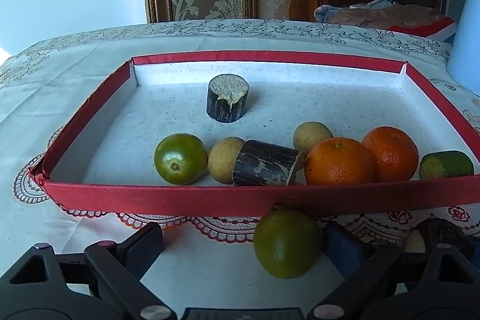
Hey, the place where the red tray located at (269, 199) is: how would the dark round fruit located at (437, 233) have to move to get there, in the camera's left/right, up/down and forward/back?
=> Left 89 millimetres, up 19 millimetres, forward 25 millimetres.
Look at the loose green fruit located at (286, 243): is the dark round fruit located at (437, 233) to its left or its right in the photo?
=> Right.
Looking at this image, is the loose green fruit located at (286, 243) too wide for a gripper whose fingers open to 70 millimetres? Write 1 for yes and 0 for no.
=> 0
Does the green chunk located at (447, 164) need to be pushed right or left to be horizontally centred in the photo?
=> Left.
